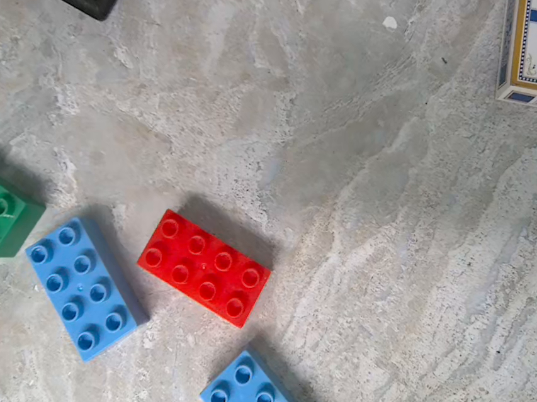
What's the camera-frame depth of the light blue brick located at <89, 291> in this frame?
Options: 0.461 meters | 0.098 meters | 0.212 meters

0.212 meters

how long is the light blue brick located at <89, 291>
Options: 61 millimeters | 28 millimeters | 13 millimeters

61 millimeters

